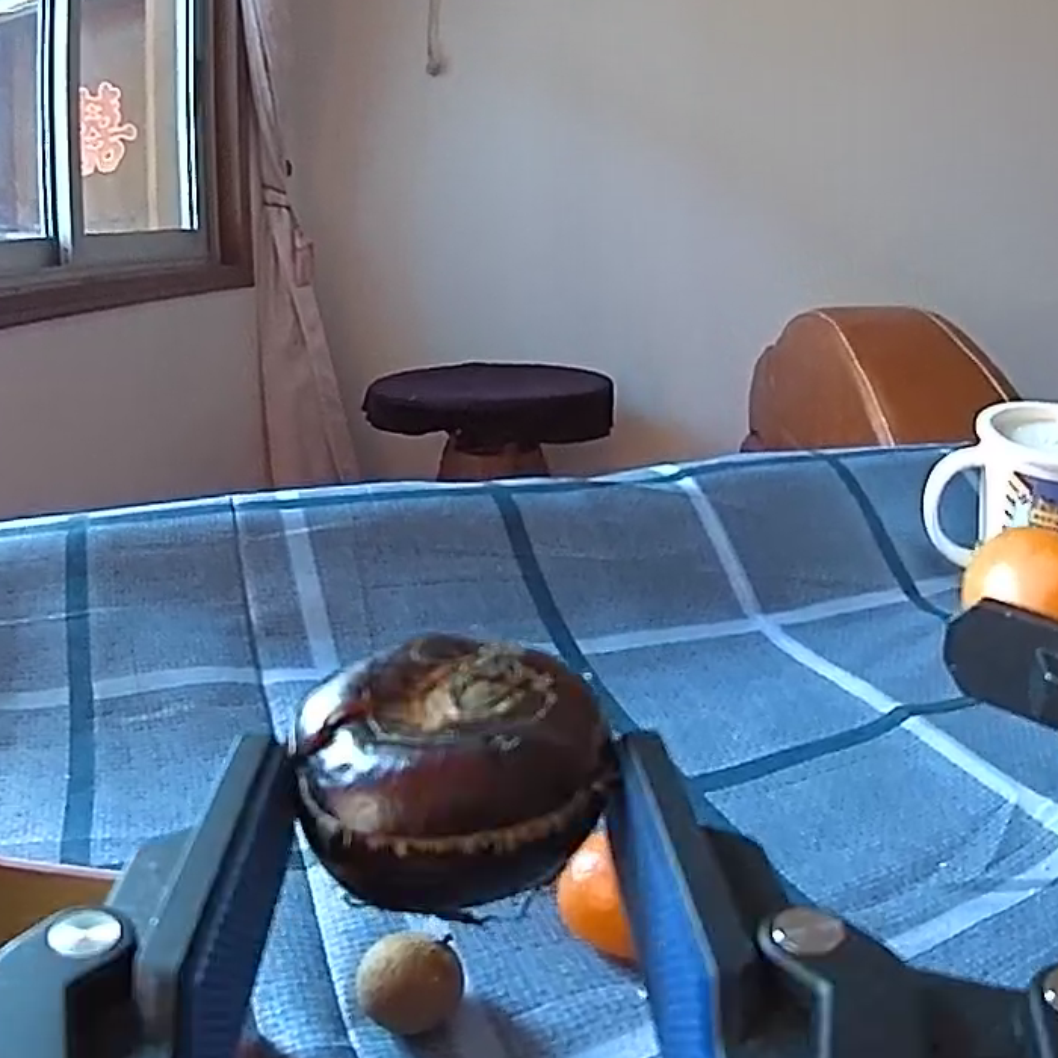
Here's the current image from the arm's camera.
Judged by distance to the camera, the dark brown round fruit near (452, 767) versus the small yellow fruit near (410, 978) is closer.
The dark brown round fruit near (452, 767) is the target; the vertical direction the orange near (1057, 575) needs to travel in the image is down.
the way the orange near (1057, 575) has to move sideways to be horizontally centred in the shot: left.
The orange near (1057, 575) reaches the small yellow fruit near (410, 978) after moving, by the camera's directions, 12 cm to the left, 10 cm down and 6 cm forward.
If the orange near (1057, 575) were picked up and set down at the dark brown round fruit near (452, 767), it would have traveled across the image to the left.
